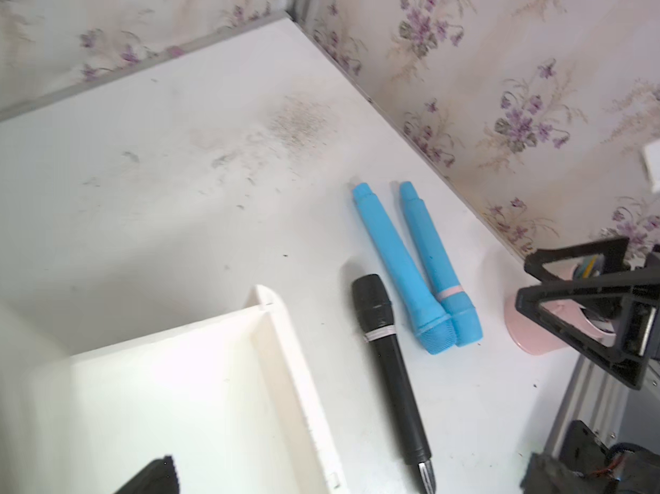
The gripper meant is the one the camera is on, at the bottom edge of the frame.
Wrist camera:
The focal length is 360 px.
**Is the black microphone sitting left or right of the fingertips?**
Right.

**How deep is the black microphone relative to the fingertips, in the gripper's pointing direction in centimeters?**
25.2cm.

